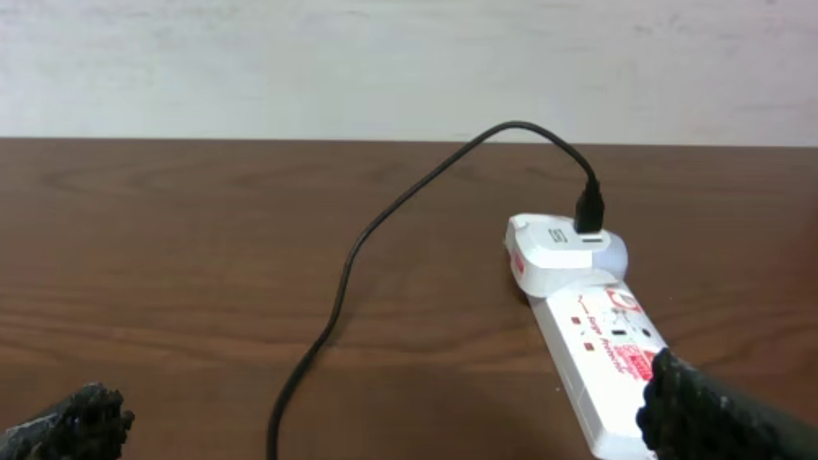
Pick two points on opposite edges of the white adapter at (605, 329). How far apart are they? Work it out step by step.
Actual size ≈ 6.5 cm
Edges: (551, 352), (644, 314)
Size in the image = √((644 - 551)² + (352 - 314)²) = 100 px
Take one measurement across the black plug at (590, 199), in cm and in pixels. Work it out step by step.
Actual size ≈ 3.5 cm
Edges: (587, 232), (593, 179)
Size in the image = √((593 - 587)² + (232 - 179)²) = 53 px
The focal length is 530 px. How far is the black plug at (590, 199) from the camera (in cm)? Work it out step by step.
Depth = focal length × actual size / size in the image = 530 × 3.5 / 53 = 35.0 cm
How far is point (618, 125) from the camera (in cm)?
61.3
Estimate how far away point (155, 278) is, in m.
0.398
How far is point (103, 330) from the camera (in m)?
0.350
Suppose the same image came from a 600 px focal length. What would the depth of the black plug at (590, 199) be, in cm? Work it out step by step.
Depth = focal length × actual size / size in the image = 600 × 3.5 / 53 = 39.6 cm
